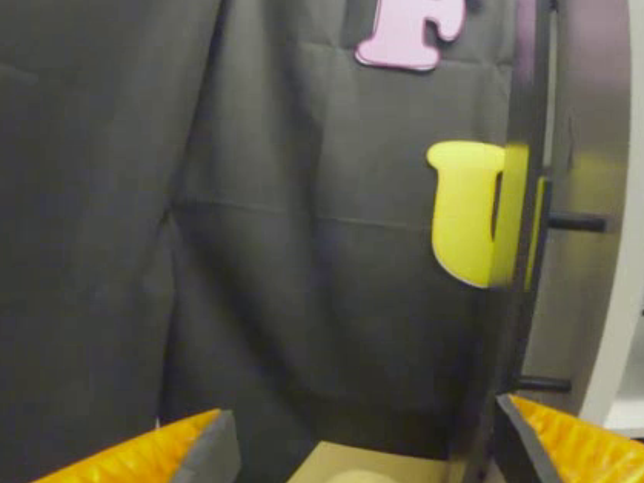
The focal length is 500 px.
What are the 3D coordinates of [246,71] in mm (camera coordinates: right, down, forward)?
(-171, -418, 1011)

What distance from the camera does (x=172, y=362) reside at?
1043mm

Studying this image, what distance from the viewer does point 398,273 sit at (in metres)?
0.98

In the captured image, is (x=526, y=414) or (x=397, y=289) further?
(x=397, y=289)

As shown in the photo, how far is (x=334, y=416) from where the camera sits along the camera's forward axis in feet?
3.37

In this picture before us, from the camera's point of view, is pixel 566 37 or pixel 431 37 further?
pixel 431 37

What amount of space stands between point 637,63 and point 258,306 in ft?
3.02

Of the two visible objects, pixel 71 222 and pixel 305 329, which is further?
pixel 305 329

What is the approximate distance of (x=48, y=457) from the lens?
27.79 inches

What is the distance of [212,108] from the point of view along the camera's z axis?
1021 millimetres

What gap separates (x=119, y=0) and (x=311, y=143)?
1.688ft

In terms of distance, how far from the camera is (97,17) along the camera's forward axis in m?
0.73

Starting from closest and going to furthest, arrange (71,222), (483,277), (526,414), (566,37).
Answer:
1. (526,414)
2. (566,37)
3. (71,222)
4. (483,277)

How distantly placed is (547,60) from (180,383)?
1.00m

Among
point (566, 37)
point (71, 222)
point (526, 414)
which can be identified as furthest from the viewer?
point (71, 222)

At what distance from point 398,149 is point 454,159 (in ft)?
0.38

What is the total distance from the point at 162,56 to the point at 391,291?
0.72 meters

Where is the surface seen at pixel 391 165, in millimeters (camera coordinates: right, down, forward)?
(141, -174, 981)

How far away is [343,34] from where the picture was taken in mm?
990

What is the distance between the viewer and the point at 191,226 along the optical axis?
103.3 centimetres

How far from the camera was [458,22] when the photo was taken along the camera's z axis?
3.124ft

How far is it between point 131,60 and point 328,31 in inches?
17.31

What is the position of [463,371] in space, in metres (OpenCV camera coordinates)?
(0.287, 0.316, 0.969)
